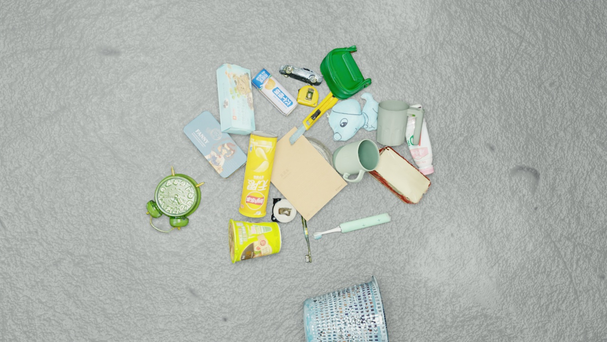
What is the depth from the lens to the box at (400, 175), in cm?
120.0
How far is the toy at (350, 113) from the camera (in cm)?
120.0
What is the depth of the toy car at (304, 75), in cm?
117.7
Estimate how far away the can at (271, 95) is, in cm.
116.3
